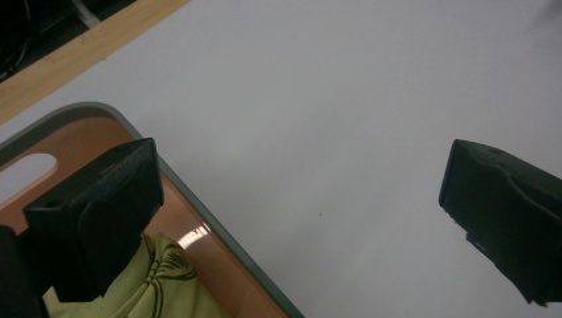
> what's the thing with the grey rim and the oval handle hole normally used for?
carrying or holding things
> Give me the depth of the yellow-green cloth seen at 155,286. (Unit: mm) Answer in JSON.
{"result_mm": 155}
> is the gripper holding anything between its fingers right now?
no, there's nothing between the fingers.
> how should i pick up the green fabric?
pinch a raised fold of it gently and lift it slowly so it doesn't snag.
